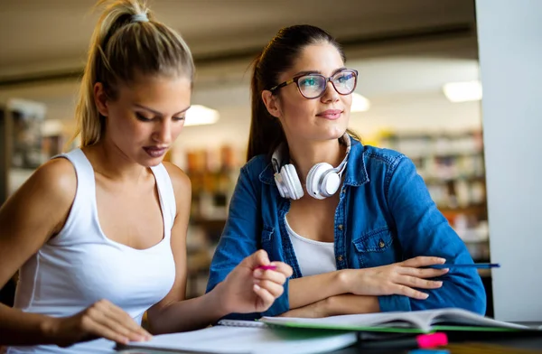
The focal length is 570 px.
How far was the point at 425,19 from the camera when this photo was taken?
550cm

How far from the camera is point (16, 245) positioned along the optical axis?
3.88 feet

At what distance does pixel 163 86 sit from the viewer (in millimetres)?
1162

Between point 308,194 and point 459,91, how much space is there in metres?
6.71

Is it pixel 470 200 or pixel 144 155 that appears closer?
pixel 144 155

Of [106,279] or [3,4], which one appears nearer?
[106,279]

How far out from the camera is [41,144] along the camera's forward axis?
545 cm

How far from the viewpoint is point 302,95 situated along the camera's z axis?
1427mm

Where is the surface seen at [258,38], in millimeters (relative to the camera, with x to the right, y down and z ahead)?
(-130, -1475, 6078)

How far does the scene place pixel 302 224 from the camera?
146 centimetres

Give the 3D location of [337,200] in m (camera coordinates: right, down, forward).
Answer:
(0.17, 0.06, 1.46)

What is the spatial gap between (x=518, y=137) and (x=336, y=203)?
19.2 inches

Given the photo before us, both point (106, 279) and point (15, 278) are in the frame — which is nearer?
point (106, 279)

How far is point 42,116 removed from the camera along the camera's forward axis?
5.36 m

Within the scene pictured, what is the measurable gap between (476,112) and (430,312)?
7984 mm

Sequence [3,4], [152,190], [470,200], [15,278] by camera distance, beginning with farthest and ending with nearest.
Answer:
[470,200] → [3,4] → [15,278] → [152,190]

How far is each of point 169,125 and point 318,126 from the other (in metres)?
0.41

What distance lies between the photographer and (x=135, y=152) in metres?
1.21

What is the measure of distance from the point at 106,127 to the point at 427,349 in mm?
896

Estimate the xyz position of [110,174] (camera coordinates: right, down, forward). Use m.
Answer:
(-0.38, -0.01, 1.36)

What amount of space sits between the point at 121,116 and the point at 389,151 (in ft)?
2.20

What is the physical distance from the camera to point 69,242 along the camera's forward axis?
124 centimetres

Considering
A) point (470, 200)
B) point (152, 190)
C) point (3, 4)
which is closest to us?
point (152, 190)
